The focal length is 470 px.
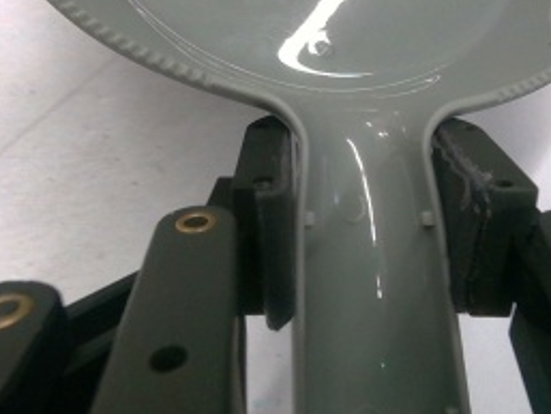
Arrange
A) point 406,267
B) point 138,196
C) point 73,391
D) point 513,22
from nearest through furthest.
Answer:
point 73,391 → point 406,267 → point 513,22 → point 138,196

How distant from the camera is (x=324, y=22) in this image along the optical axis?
122mm

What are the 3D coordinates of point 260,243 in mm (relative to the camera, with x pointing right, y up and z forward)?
(-2, -6, 82)

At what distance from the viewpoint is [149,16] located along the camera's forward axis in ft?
0.383

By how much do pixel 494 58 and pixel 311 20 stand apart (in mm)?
48

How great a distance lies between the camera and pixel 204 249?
0.072 meters

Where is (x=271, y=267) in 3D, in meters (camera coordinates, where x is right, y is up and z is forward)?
(-0.001, -0.011, 0.083)

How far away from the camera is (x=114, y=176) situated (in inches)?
6.32

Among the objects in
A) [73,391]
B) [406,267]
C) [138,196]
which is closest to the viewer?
[73,391]

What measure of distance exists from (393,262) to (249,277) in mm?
27

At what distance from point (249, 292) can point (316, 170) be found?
1.13 inches

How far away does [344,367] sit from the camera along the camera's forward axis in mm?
79

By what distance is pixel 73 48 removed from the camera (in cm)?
17.4

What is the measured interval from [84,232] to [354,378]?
0.355 feet

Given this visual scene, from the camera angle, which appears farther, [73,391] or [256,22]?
[256,22]

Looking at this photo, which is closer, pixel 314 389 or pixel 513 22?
pixel 314 389

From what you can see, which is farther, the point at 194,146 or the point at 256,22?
the point at 194,146

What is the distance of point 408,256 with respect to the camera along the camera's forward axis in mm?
86

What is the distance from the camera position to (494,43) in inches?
4.41

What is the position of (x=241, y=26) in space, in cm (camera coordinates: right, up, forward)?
(-0.9, 4.7, 12.1)

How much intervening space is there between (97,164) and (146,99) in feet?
0.092

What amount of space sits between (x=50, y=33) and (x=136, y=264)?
92 mm

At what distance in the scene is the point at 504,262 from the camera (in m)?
0.077
